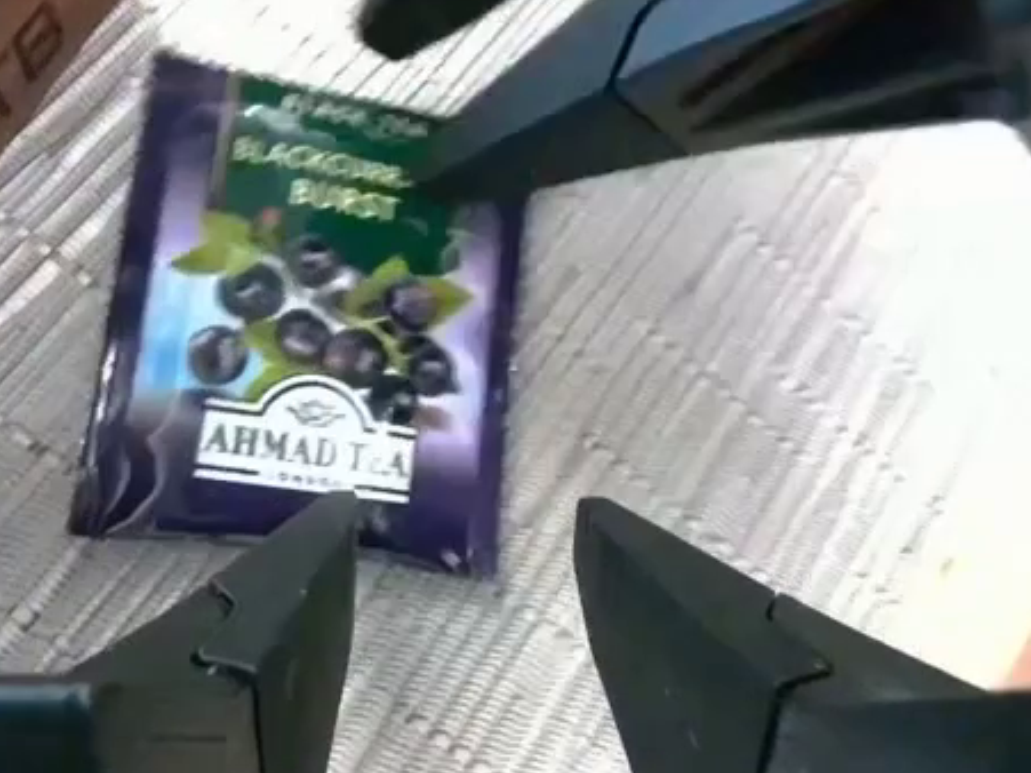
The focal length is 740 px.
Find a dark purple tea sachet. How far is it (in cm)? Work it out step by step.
Location: (305, 362)
Edges: (115, 295), (509, 336)
Size in pixels = sqrt((509 - 115)^2 + (336 - 295)^2) = 396 px
Actual size ≈ 6.5 cm
Depth = focal length * actual size / size in pixels = 740 * 6.5 / 396 = 12.1 cm
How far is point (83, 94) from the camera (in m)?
0.12
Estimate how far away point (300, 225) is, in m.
0.12
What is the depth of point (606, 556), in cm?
9.4
